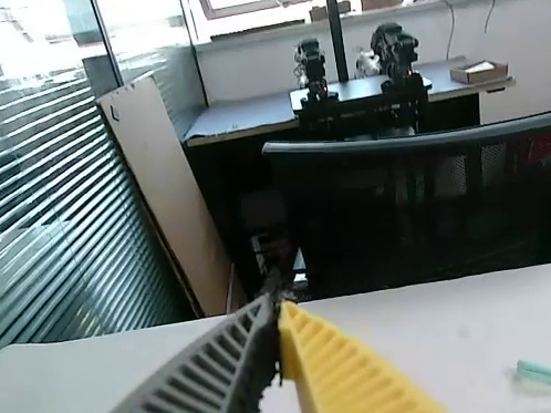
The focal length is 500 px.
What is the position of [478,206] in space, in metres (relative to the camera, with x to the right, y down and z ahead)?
(0.310, 0.000, 0.745)

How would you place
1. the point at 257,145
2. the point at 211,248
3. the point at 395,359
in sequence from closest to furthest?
the point at 395,359 < the point at 211,248 < the point at 257,145

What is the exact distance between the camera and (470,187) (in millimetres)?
710

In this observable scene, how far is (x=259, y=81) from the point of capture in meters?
2.148

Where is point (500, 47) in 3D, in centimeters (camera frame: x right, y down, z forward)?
(94.7, -67.0, 206.3)

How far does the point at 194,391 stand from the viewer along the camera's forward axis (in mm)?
95

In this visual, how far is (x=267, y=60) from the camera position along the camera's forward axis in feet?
6.941

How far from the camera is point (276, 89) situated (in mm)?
2157

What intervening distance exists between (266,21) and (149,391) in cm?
226.3

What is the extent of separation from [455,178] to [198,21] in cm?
178.6

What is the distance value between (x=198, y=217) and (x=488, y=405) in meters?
1.150

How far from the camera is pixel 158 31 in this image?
67.48 inches

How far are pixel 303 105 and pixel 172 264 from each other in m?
0.549

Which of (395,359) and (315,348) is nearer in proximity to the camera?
(315,348)

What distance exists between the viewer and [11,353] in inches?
28.53

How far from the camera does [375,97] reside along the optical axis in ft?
4.527

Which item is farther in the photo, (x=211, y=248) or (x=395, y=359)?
(x=211, y=248)
